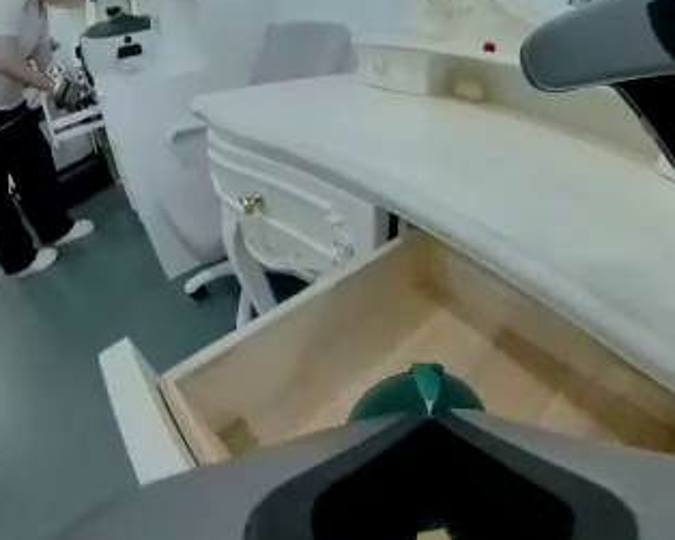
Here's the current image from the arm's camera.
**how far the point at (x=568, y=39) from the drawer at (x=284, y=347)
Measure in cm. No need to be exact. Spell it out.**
Twenty-four centimetres

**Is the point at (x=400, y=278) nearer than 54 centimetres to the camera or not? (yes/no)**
Yes

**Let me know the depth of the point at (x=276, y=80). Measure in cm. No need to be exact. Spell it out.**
Ninety-four centimetres

